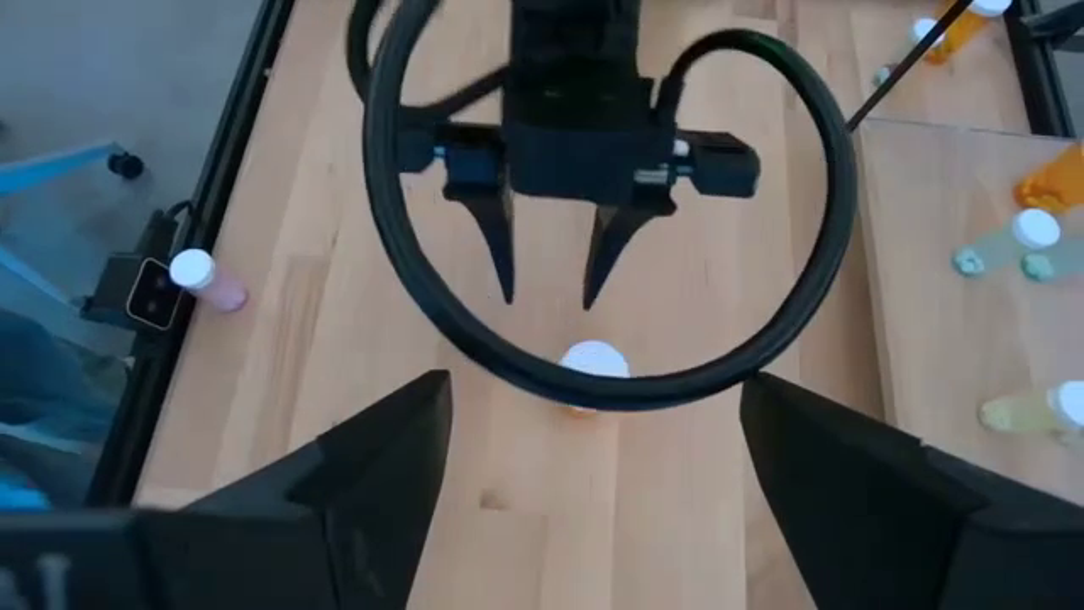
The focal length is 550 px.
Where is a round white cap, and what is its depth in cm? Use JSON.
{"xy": [1037, 231], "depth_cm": 35.3}
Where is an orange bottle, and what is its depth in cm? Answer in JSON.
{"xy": [1047, 192], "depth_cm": 42.3}
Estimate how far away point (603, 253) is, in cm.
28.0
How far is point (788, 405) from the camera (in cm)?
8.7
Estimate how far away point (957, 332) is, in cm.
39.4
